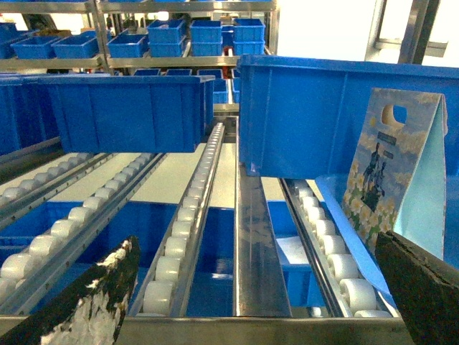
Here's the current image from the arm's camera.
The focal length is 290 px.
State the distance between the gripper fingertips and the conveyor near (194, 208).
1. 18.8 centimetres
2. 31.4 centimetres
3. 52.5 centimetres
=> 2
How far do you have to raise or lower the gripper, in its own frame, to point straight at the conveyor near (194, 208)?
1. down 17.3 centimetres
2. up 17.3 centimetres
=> 1
